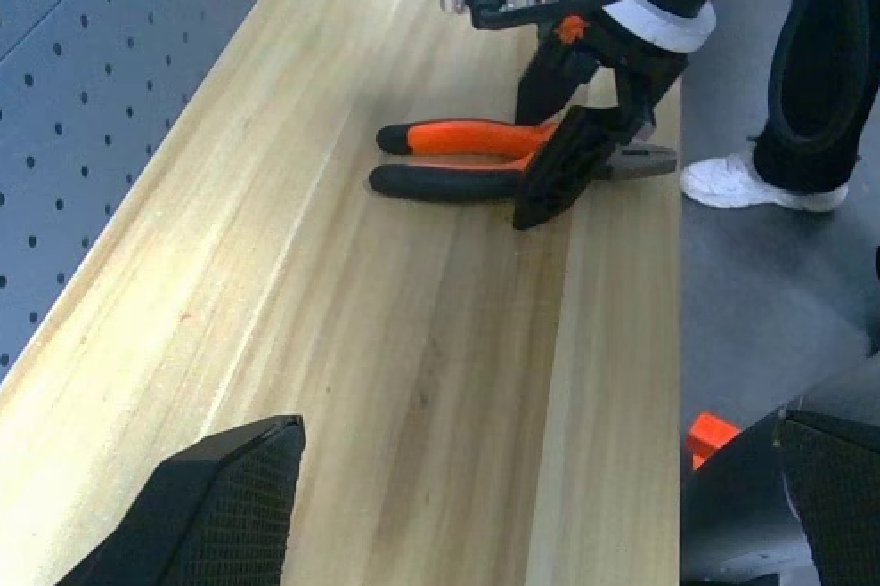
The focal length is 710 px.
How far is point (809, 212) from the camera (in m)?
1.244
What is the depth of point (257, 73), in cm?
45.1
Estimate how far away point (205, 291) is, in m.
0.350
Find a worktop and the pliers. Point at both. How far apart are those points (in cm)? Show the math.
Worktop: pixel (382, 387), depth ≈ 32.4 cm
Pliers: pixel (462, 136), depth ≈ 37.3 cm
Difference in the image plane ≈ 13.6 cm
Depth difference = 37.3 − 32.4 = 4.9 cm
Total distance = √(difference in the image plane² + depth difference²) = √(13.6² + 4.9²) = 14.5 cm
